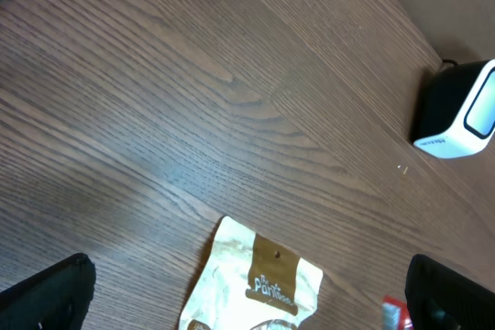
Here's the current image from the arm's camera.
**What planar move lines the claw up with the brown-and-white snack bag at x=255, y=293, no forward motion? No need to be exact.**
Right 9 mm, down 173 mm

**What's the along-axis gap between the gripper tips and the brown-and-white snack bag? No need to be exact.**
Roughly 139 mm

